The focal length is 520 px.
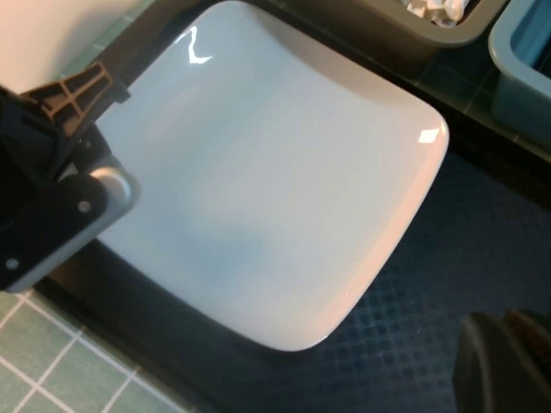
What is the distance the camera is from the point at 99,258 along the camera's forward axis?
1.284ft

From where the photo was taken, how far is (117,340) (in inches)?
14.37

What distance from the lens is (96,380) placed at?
360 millimetres

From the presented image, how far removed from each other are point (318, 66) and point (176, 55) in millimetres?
120

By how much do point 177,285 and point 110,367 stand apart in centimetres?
7.0

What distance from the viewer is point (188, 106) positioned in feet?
1.435

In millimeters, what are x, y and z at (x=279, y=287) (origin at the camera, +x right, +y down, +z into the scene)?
(3, 59, 378)

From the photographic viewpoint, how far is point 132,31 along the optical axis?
1.447 feet

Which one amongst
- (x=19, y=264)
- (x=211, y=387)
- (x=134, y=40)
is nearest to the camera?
(x=19, y=264)

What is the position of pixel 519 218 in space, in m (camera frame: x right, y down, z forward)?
(0.196, 0.009, 0.408)

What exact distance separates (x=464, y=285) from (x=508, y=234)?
58mm

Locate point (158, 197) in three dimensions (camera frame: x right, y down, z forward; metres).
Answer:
(-0.089, -0.007, 0.406)

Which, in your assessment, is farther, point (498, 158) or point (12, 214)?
point (498, 158)

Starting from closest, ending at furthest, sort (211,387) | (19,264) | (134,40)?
(19,264)
(211,387)
(134,40)

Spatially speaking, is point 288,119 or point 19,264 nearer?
point 19,264

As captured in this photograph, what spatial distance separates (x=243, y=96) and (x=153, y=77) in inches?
2.94

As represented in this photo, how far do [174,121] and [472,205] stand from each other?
251 millimetres

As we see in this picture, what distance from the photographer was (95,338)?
0.372 m

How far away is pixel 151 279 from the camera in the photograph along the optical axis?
0.379 metres

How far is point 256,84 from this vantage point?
446mm

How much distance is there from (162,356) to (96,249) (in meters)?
0.095

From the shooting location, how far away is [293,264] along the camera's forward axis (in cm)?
38.5

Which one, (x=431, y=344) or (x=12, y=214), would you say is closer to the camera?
(x=12, y=214)
